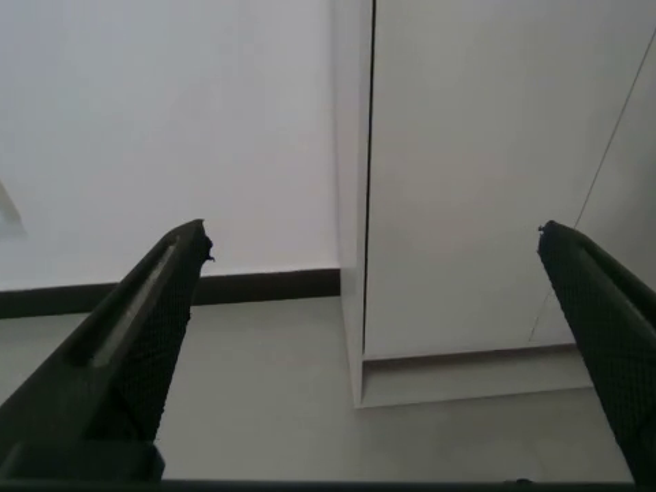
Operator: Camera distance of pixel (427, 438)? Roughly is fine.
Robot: about 57 cm
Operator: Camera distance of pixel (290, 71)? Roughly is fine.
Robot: about 51 cm
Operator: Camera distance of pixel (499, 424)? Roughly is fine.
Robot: about 58 cm
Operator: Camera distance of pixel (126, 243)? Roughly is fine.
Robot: about 63 cm
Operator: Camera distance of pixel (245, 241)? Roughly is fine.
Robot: about 65 cm
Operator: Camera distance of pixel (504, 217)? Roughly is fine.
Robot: about 39 cm
